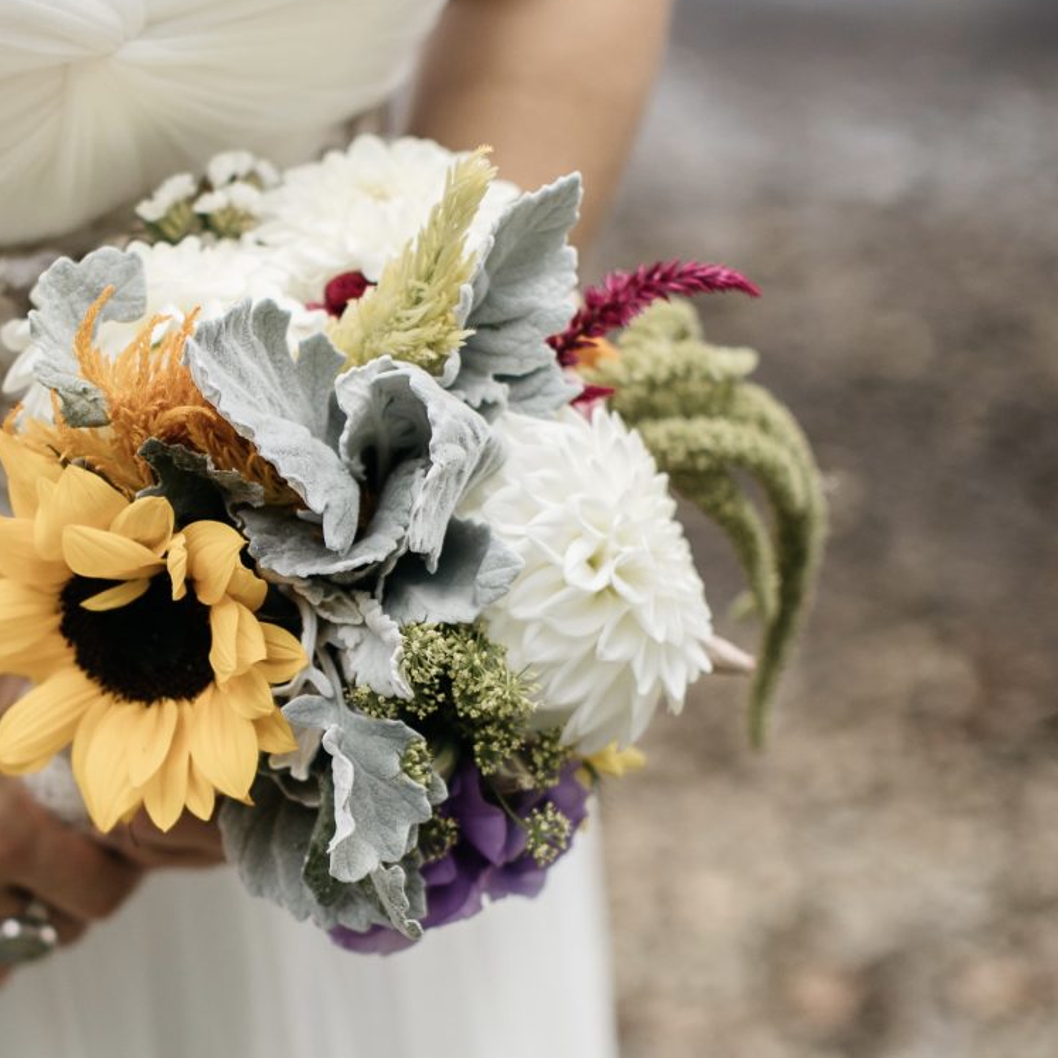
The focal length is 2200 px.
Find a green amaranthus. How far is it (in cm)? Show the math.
Position in the image: (710, 459)
Endpoints: (653, 306), (762, 738)
Size in the image = √((762 − 653)² + (738 − 306)²) = 446 px
Physical size ≈ 14.1 cm
Distance = focal length × physical size ÷ size in the image = 2200 × 14.1 ÷ 446 = 69.6 cm
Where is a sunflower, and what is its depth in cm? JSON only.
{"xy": [119, 642], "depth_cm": 56.6}
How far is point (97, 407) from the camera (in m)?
0.544
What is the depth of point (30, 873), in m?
0.679
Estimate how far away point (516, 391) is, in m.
0.588
